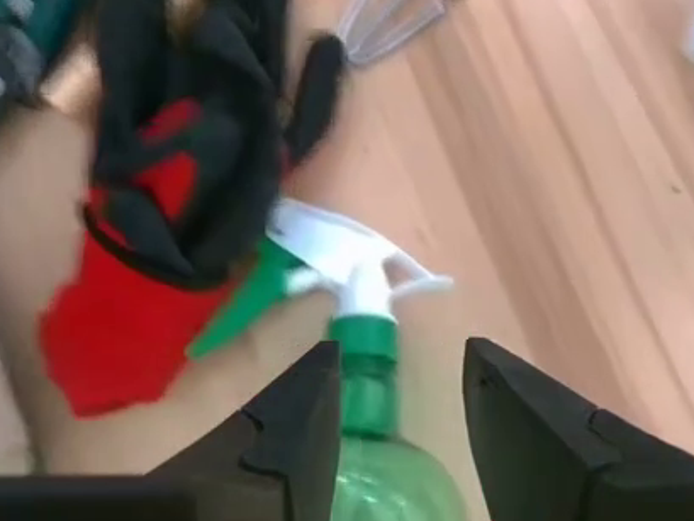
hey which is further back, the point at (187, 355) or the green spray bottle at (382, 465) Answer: point at (187, 355)
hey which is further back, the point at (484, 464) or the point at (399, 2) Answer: point at (399, 2)
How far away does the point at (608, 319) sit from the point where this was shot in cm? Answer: 23.1
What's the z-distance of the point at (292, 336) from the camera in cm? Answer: 24.2
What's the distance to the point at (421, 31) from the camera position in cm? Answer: 24.8
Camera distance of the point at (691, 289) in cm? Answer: 23.0
